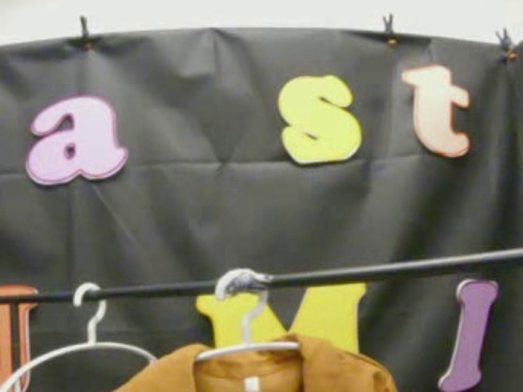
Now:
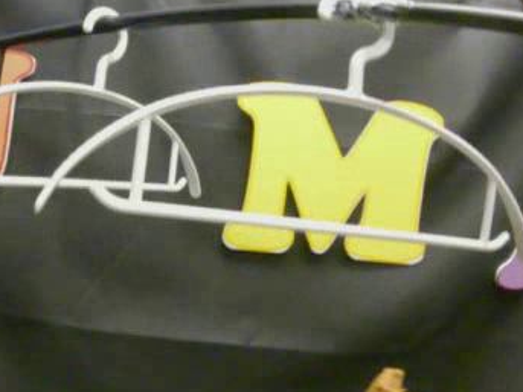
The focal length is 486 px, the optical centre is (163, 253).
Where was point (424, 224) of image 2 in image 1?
[367, 360]
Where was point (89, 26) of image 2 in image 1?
[78, 299]
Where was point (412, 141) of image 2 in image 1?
[341, 303]
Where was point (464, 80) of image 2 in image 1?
[381, 232]
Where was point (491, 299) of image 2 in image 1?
out of view
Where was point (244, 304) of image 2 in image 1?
out of view
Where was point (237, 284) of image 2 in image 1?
out of view
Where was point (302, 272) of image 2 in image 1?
out of view
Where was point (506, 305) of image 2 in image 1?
out of view
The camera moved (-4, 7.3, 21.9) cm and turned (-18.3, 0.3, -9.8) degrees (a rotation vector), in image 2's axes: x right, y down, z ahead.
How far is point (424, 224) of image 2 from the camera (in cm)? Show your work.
Match in image 1: (367, 360)
Lens distortion: too large to triangulate
Depth by eye: about 65.9 cm
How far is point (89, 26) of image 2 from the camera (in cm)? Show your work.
Match in image 1: (78, 299)
Lens distortion: too large to triangulate
Depth by eye: about 37.4 cm
